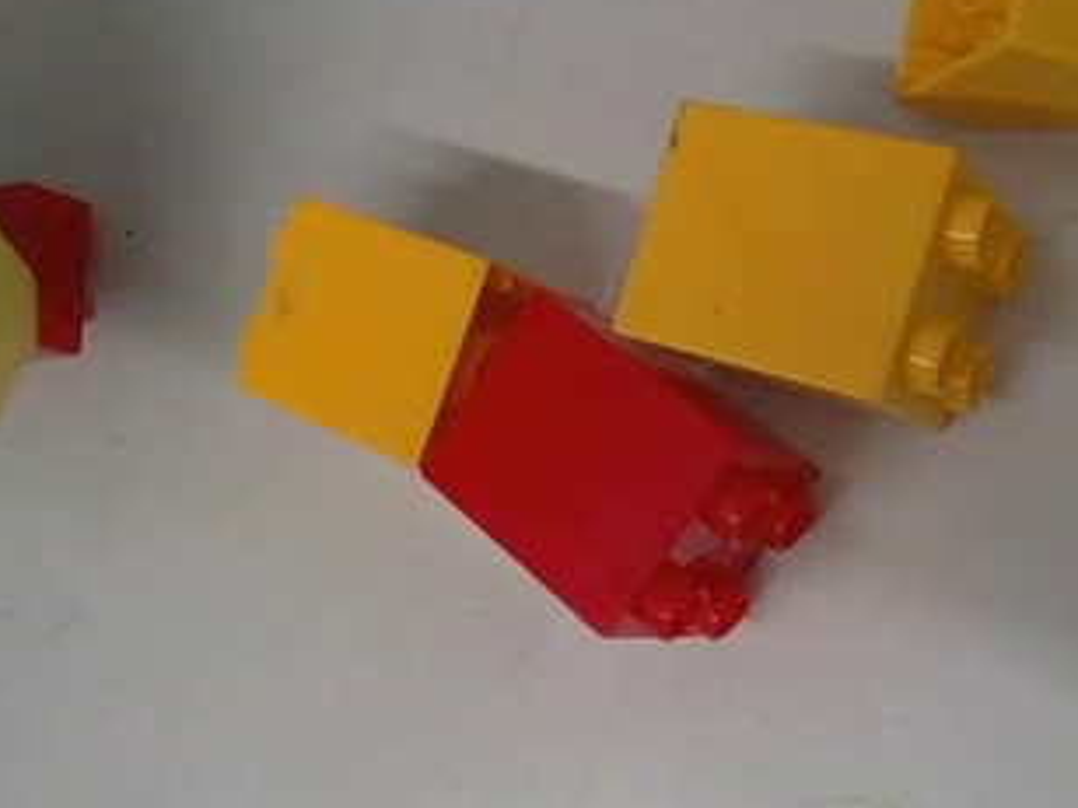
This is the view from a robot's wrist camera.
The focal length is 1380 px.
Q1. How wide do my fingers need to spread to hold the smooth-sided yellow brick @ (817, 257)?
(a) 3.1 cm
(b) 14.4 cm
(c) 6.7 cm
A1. a

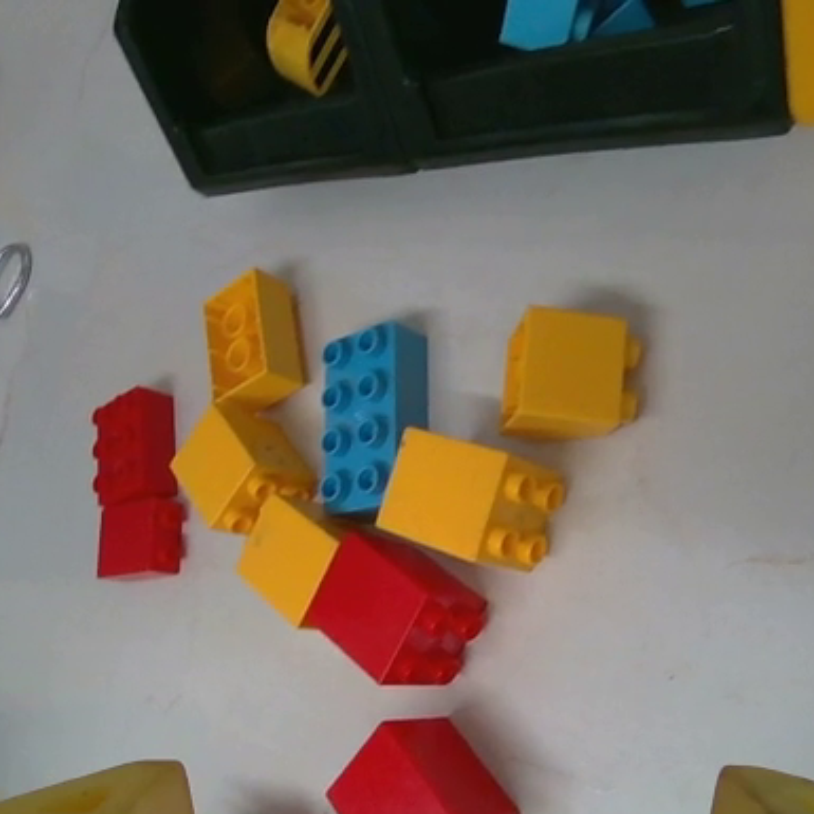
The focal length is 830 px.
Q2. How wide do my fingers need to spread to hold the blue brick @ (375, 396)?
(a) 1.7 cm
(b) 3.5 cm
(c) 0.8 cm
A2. b

